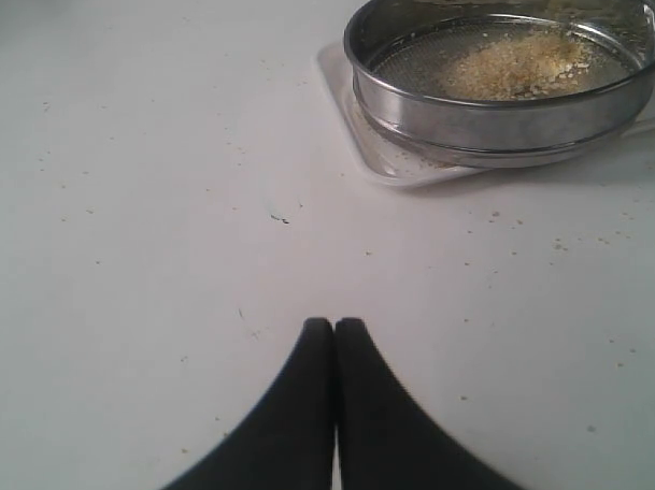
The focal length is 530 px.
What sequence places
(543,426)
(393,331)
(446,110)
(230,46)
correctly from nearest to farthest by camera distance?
(543,426)
(393,331)
(446,110)
(230,46)

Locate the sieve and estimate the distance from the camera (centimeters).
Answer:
(499,115), 28.4 centimeters

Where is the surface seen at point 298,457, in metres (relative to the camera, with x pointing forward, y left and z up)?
(0.069, 0.004, -0.027)

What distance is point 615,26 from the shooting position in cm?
38.0

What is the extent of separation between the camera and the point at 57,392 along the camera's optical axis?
258 millimetres

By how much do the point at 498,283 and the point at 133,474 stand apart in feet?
0.631

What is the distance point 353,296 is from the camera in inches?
11.06

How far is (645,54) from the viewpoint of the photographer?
35.1 centimetres

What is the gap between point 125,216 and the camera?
34.2cm

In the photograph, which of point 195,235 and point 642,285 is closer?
point 642,285

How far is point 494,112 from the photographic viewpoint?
283 mm

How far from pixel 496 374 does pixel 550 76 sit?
21.7 centimetres

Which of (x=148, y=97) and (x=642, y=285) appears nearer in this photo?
(x=642, y=285)

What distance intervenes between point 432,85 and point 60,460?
1.034ft

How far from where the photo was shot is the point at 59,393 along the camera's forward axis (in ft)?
0.846

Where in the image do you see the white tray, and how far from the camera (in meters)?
(357, 142), 0.363 meters

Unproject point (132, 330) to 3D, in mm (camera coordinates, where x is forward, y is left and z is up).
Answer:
(279, 101, -44)

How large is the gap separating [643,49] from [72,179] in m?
0.402

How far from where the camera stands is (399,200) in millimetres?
328
